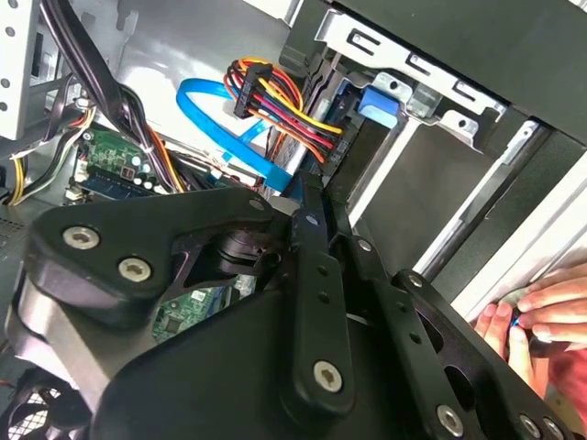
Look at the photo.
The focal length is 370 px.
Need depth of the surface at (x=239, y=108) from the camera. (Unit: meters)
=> It's 0.167 m away.
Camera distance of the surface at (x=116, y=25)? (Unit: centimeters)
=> The depth is 22.4 cm.
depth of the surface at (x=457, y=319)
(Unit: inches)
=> Roughly 4.2 in from the viewpoint.
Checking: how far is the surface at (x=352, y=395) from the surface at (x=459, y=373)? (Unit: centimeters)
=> Somewhere around 5.1 cm.
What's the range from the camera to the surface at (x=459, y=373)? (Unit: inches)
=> I'd say 3.8 in.
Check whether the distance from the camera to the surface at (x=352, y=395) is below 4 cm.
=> nope
